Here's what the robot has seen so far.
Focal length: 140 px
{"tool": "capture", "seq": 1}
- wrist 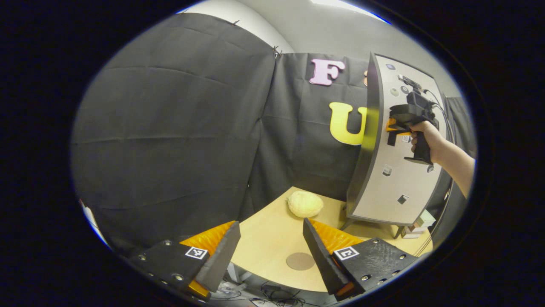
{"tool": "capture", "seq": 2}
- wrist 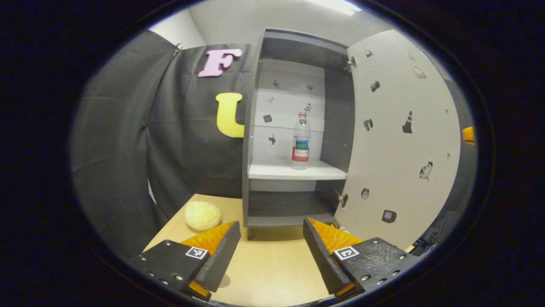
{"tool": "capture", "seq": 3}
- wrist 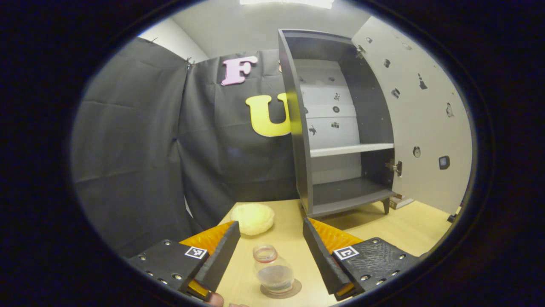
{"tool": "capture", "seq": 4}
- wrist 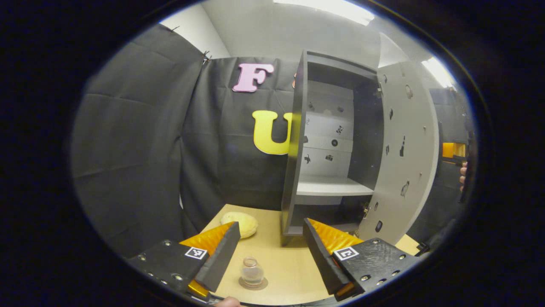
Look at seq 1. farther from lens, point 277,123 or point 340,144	point 277,123
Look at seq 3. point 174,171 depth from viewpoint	70.4 cm
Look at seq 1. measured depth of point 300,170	100.6 cm
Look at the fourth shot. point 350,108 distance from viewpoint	69.3 cm
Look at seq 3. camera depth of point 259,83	83.0 cm
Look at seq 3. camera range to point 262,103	81.8 cm
